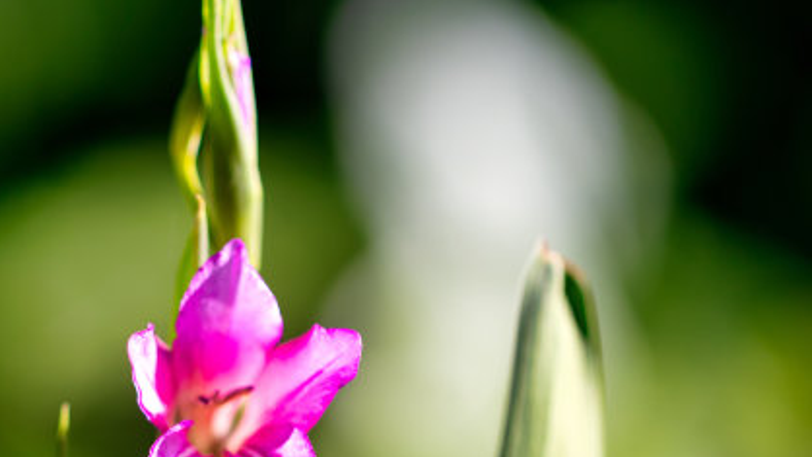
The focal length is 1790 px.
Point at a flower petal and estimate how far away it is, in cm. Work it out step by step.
Position in the image: (224, 325)
Opposite edges: (208, 393), (241, 242)
Apparent span = sqrt((241 - 208)^2 + (393 - 242)^2) = 155 px
Real span: about 2.9 cm
Depth = focal length * real span / apparent span = 1790 * 2.9 / 155 = 33.5 cm
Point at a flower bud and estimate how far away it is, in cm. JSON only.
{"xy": [220, 111], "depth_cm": 34.5}
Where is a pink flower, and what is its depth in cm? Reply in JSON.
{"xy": [236, 399], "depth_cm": 35.1}
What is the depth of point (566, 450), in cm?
38.6
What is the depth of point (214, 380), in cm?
34.8
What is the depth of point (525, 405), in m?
0.387
